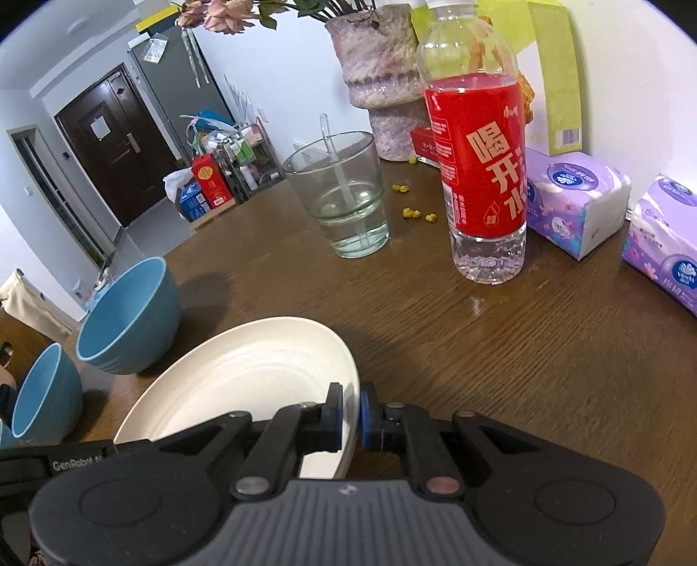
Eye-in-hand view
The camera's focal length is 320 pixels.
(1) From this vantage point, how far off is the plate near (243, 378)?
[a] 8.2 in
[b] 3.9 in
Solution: a
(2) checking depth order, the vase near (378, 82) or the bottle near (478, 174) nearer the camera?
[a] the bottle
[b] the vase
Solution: a
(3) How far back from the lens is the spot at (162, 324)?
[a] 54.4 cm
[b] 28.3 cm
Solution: b
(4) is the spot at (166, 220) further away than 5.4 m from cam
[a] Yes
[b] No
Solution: b
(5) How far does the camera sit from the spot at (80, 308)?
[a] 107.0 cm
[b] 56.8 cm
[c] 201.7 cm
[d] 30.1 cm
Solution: c
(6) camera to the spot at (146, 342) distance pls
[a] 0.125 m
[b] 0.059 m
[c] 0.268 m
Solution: c
